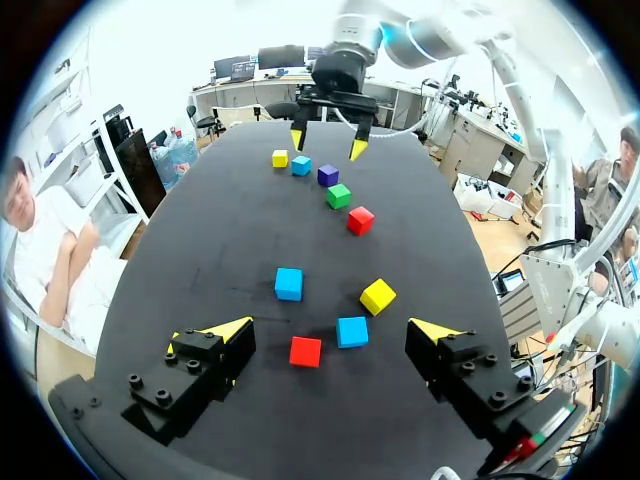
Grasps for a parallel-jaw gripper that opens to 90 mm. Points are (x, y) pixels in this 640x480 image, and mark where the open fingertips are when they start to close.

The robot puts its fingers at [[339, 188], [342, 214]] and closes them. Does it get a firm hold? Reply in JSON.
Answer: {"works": true}

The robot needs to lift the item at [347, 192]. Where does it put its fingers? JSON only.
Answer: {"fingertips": [[314, 196], [361, 204]]}

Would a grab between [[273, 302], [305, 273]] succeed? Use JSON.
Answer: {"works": true}

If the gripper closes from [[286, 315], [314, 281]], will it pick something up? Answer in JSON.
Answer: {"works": false, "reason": "slips"}

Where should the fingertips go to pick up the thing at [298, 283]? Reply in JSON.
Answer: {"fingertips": [[271, 286], [310, 289]]}

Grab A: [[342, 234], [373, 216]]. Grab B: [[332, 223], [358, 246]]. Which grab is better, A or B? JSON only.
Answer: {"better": "A", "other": "misses"}

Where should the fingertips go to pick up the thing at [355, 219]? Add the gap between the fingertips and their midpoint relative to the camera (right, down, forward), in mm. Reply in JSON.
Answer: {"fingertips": [[346, 214], [373, 235]], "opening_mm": 60, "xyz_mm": [49, -33, 346]}

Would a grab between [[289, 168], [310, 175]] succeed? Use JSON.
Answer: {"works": true}

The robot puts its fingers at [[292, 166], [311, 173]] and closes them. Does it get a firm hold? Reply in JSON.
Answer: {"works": true}

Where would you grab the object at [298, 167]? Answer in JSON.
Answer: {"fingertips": [[288, 169], [314, 170]]}

